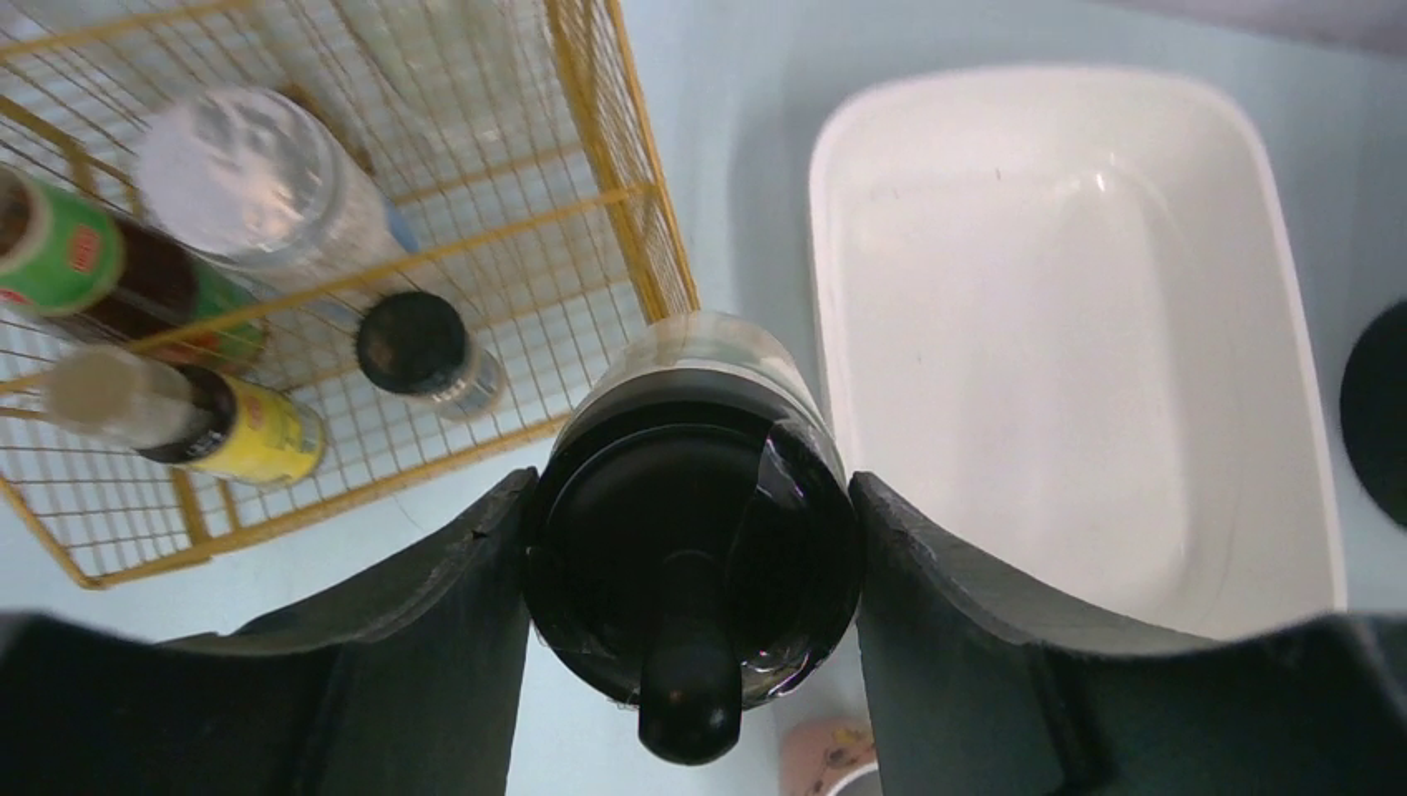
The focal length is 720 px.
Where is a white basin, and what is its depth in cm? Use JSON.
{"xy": [1067, 364], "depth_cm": 45.9}
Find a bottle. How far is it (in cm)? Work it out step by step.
Location: (203, 422)
Edges: (173, 465), (196, 367)
Size in the image = √((196 − 173)² + (465 − 367)²) = 101 px
True size ≈ 3.5 cm
Depth = focal length × true size ÷ size in the image = 720 × 3.5 ÷ 101 = 25.0 cm
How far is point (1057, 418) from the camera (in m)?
0.455
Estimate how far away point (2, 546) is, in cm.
36.7
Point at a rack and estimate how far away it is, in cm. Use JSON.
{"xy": [515, 169], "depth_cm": 41.6}
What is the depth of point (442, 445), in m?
0.403
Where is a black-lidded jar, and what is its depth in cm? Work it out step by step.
Location: (696, 571)
Edges: (577, 409), (826, 658)
Size in the image = √((826 − 577)² + (658 − 409)²) = 352 px
True size ≈ 6.2 cm
Depth = focal length × true size ÷ size in the image = 720 × 6.2 ÷ 352 = 12.7 cm
